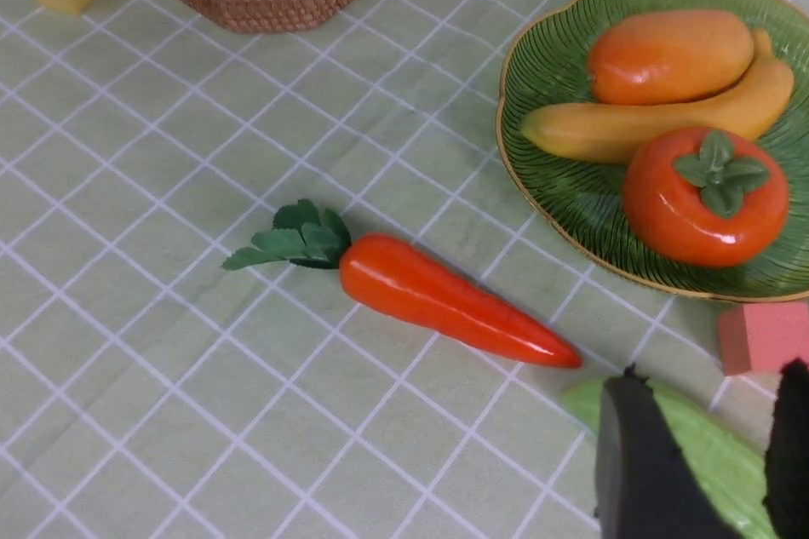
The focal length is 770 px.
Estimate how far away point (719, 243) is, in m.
0.403
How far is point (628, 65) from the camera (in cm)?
45.4
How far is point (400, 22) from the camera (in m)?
0.570
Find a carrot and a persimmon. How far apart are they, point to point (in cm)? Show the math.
Carrot: at (395, 280), depth ≈ 42.3 cm
Persimmon: at (705, 197), depth ≈ 40.0 cm
Difference in the image plane ≈ 16.7 cm
Depth difference = 42.3 - 40.0 = 2.3 cm
Total distance = √(difference in the image plane² + depth difference²) = √(16.7² + 2.3²) = 16.9 cm
